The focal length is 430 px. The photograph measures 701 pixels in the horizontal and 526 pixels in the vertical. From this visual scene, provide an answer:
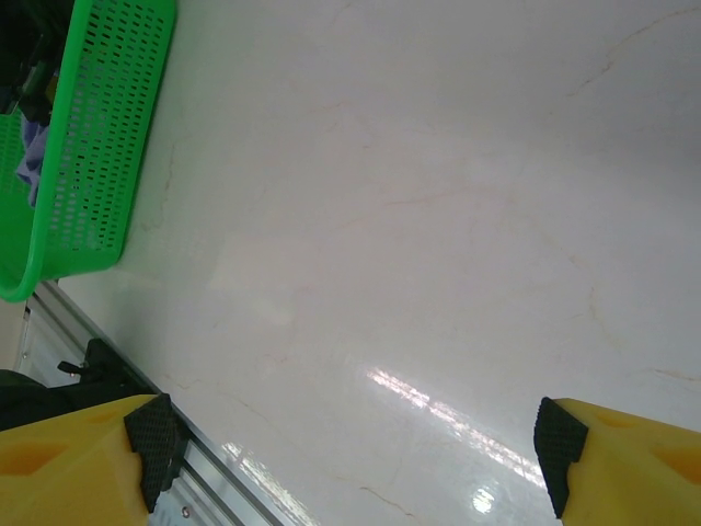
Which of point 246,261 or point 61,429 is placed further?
point 246,261

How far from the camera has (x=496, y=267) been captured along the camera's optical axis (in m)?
0.238

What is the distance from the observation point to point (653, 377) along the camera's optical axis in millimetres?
196

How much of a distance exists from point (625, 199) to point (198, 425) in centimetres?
37.5

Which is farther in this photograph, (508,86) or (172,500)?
(172,500)

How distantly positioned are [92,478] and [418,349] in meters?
0.215

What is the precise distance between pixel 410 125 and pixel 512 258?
106 millimetres

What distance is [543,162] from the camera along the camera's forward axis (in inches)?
8.88

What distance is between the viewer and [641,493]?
0.062m

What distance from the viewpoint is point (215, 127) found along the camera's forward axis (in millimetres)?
391

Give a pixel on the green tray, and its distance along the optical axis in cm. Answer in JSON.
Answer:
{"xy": [99, 143], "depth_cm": 40.6}

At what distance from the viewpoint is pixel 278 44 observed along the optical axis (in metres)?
0.347

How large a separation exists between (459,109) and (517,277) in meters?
0.105

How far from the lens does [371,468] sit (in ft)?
0.928

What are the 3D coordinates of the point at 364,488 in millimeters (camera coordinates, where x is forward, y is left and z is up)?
(286, -11, -151)

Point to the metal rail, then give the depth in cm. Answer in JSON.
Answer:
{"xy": [208, 460], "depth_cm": 38.3}

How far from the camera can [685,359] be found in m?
0.190

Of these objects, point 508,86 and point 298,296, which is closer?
point 508,86

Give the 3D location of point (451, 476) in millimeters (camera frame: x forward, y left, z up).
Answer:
(251, -61, -125)
